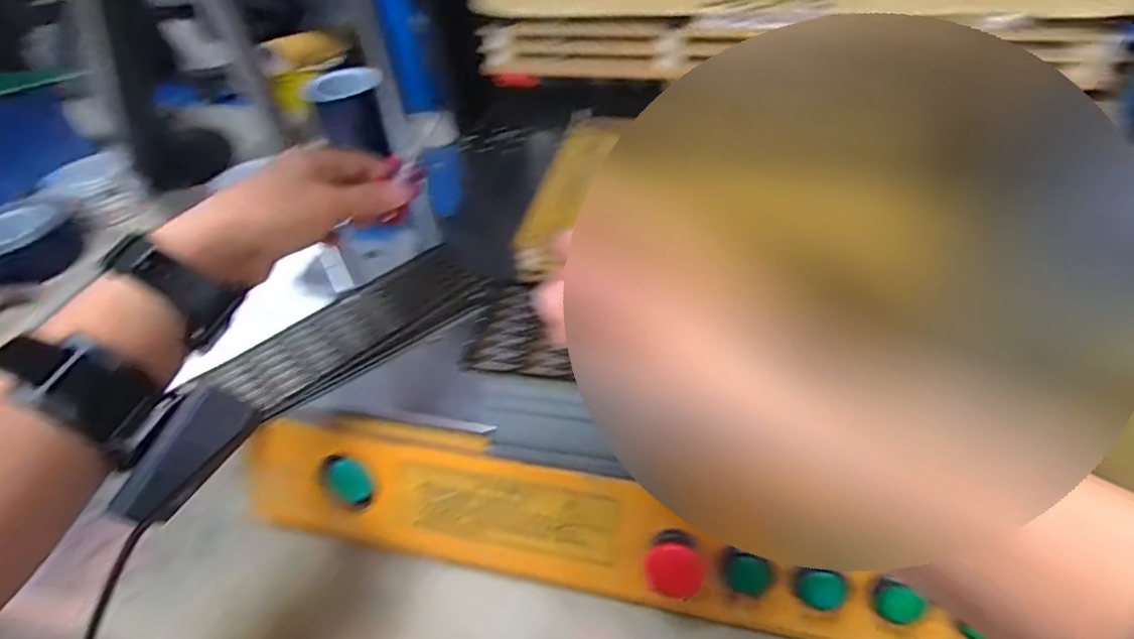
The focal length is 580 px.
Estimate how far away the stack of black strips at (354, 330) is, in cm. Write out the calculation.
Opposite edges: (185, 388), (447, 245)
Actual size ≈ 25.2 cm
Apparent size = √((447 - 185)² + (388 - 245)²) = 298 px
Distance from the camera = focal length × actual size / apparent size = 580 × 25.2 / 298 = 49.0 cm
